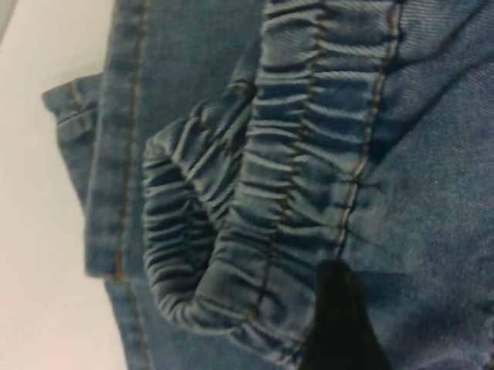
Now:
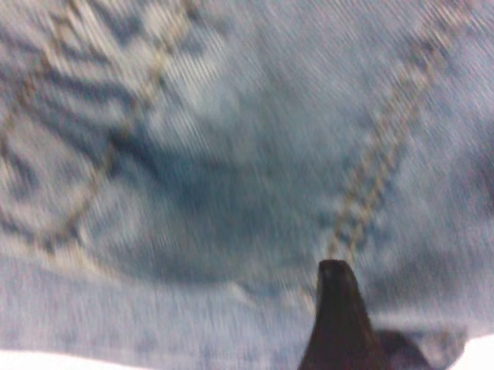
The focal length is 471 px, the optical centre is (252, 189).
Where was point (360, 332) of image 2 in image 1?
on the gripper
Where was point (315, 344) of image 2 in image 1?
on the gripper
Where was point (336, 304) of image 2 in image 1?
on the gripper
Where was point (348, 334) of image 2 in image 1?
on the gripper
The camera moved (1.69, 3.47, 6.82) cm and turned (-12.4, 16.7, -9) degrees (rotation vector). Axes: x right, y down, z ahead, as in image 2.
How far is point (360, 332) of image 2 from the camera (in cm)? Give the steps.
Match in image 1: it moves with the camera, so can't triangulate
Estimated depth ~ 9.1 cm
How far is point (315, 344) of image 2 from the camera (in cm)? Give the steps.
Match in image 1: it moves with the camera, so can't triangulate
Estimated depth ~ 8.8 cm
